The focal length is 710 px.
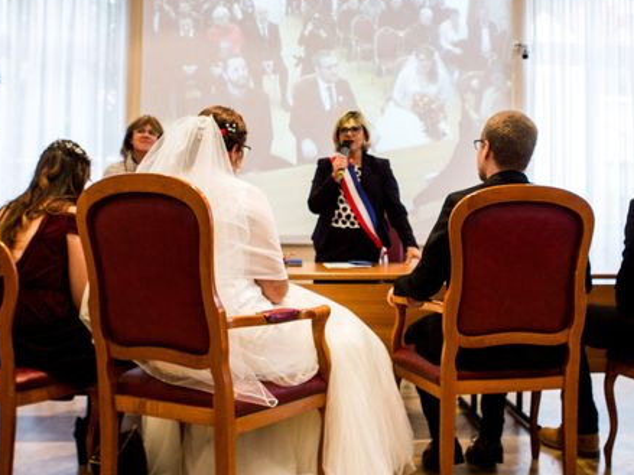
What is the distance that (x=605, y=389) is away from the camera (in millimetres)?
2560

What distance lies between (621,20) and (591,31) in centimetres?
29

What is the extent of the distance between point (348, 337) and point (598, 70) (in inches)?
182

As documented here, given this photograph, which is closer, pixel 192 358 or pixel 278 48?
pixel 192 358

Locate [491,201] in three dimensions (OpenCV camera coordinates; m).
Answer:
(0.51, -0.11, 2.07)

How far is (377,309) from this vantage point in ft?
10.1

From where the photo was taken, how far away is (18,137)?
5945 millimetres

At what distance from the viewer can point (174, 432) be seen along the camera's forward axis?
2.53 meters

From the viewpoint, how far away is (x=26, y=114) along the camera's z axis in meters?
5.93

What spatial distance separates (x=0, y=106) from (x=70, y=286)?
4207 mm

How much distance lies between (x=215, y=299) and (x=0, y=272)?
2.32ft

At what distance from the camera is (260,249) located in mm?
2161

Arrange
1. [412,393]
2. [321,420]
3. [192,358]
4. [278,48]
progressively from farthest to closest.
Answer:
[278,48] → [412,393] → [321,420] → [192,358]

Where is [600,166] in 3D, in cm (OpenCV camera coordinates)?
(243, -61, 601)

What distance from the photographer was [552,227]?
2.14 m

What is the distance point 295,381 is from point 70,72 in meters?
4.65

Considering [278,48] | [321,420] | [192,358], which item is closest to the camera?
[192,358]

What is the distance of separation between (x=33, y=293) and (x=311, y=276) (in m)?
1.10

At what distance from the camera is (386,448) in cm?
235

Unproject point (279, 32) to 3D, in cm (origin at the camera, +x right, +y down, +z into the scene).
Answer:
(-31, -169, 585)

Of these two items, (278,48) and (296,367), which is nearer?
(296,367)

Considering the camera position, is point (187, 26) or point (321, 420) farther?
point (187, 26)

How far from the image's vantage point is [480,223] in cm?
210
